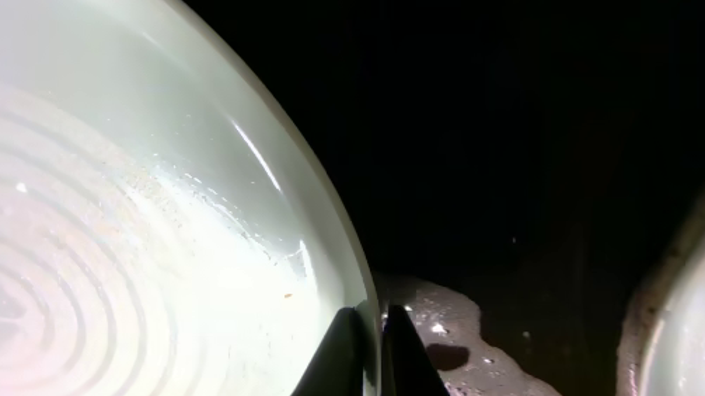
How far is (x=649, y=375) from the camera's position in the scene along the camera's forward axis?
9.9 cm

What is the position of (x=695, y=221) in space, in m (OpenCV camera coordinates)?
(0.066, 0.005, 0.085)

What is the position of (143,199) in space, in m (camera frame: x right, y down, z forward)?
(-0.042, 0.000, 0.094)

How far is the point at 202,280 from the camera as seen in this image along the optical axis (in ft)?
0.33

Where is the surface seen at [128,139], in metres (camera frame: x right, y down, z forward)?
(-0.043, -0.011, 0.089)

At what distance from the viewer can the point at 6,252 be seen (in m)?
0.10

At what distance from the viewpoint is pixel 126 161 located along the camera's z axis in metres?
0.09

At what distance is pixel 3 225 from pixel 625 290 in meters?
0.13

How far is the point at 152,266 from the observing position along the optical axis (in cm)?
10.0

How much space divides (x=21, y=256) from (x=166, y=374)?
42mm

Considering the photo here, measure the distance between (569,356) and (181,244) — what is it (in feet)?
0.29

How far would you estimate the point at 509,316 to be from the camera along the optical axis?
0.10 metres

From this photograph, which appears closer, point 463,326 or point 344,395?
point 344,395

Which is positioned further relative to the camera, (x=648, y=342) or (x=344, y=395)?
(x=648, y=342)

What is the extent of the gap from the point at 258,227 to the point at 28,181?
0.155ft

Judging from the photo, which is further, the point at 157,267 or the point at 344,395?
the point at 157,267

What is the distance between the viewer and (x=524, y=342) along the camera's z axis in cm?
10.2

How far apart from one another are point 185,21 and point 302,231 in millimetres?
46

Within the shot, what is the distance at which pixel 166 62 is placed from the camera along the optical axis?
0.08 m

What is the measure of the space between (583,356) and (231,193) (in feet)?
0.28

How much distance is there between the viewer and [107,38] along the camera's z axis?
0.08 m
